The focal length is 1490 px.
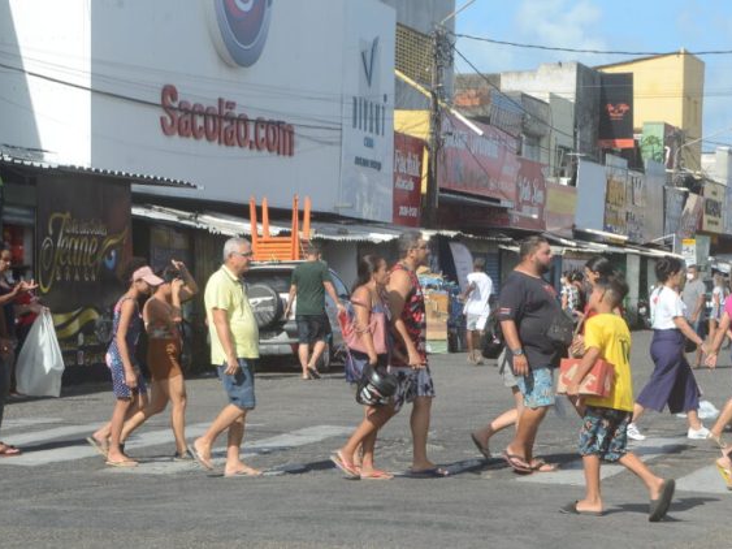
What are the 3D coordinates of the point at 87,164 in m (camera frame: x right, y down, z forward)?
(-4.30, -1.70, 23.13)

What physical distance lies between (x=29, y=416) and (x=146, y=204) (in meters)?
9.15

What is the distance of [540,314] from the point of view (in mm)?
10917

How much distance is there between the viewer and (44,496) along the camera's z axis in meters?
9.68

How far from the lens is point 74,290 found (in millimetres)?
20187

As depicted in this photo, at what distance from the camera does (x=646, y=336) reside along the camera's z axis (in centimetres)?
3994

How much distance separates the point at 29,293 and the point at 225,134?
15.0 meters

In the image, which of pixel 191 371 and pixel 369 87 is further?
pixel 369 87

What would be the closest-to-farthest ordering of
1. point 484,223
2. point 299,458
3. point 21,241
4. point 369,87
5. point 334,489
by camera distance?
point 334,489, point 299,458, point 21,241, point 369,87, point 484,223

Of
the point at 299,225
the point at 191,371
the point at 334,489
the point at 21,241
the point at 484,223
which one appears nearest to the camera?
the point at 334,489

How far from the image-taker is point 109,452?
11.4m

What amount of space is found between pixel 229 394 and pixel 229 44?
17390 mm

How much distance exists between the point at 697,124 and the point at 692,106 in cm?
142

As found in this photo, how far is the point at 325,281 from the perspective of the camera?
20.9 m

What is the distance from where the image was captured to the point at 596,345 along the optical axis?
9260mm

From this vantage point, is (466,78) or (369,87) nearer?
(369,87)

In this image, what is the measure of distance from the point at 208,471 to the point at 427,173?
2580 centimetres

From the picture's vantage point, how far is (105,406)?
1679 cm

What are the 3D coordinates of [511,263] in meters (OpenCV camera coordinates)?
(3.79, -0.29, 38.89)

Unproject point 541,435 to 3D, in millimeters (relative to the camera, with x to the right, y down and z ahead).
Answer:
(1646, 1506, 14001)

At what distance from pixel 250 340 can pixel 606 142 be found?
47.5 meters

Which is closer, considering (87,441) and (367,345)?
(367,345)

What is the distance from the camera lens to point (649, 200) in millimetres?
58270
